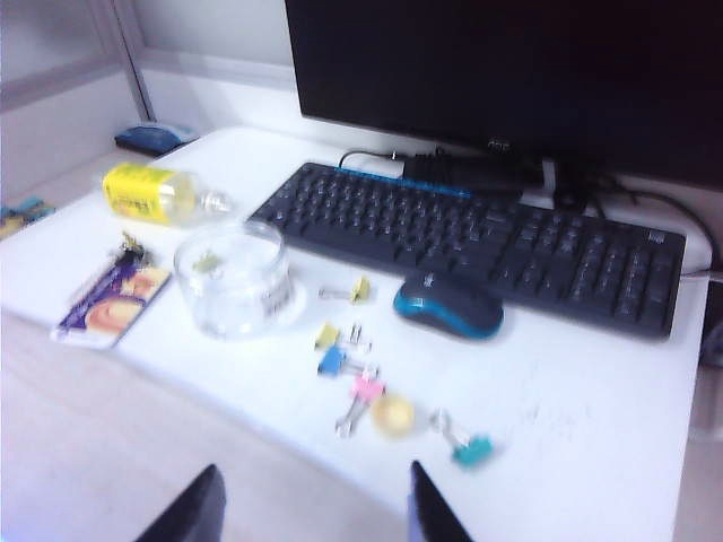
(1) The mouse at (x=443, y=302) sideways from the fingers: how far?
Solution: 6.7 centimeters right
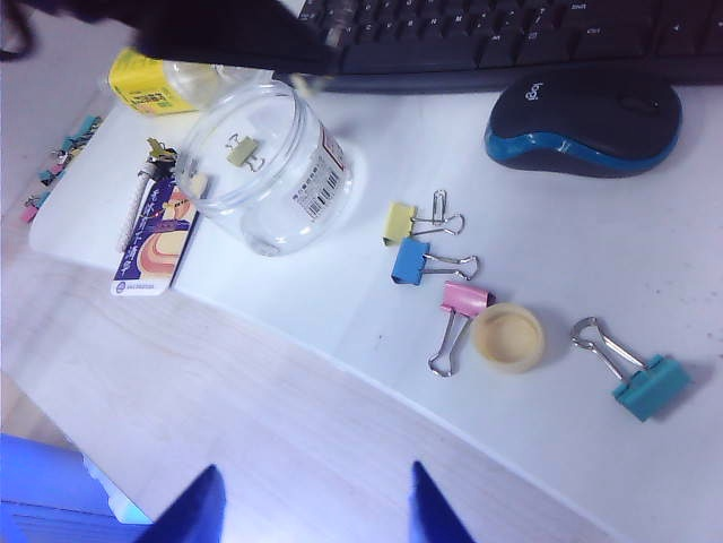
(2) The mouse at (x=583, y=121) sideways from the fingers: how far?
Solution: 11.1 centimeters right
